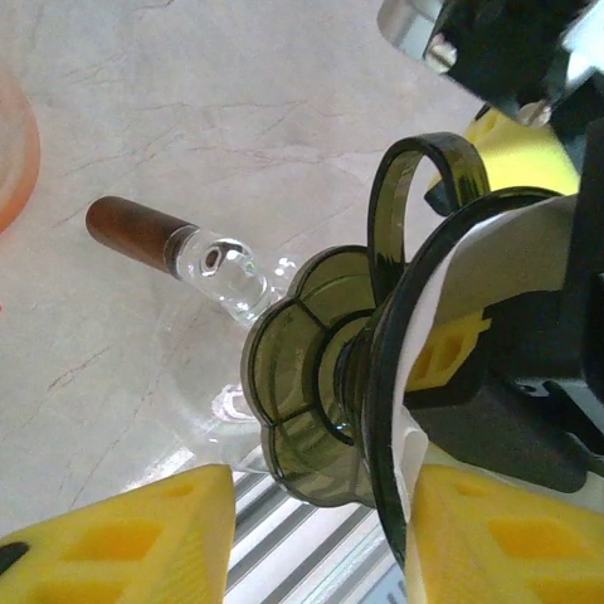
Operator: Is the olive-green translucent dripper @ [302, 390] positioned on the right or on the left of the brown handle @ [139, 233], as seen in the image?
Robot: right
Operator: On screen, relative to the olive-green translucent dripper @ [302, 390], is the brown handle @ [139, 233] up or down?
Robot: up
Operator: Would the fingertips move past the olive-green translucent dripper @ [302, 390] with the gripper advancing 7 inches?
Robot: yep
